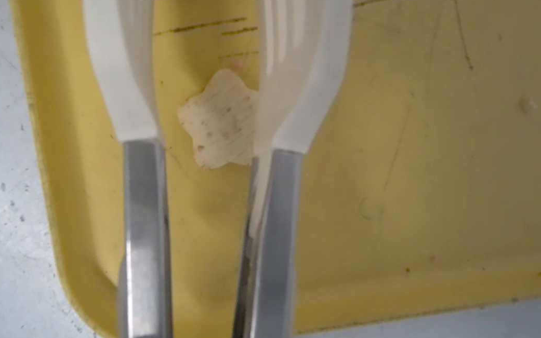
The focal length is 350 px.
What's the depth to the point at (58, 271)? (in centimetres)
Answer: 10.2
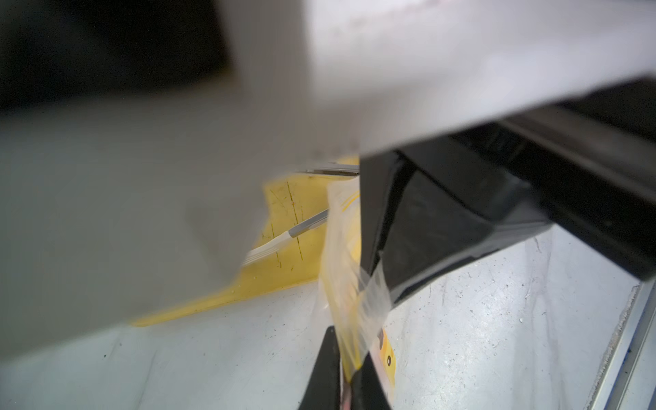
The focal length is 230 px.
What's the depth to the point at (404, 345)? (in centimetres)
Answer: 24.0
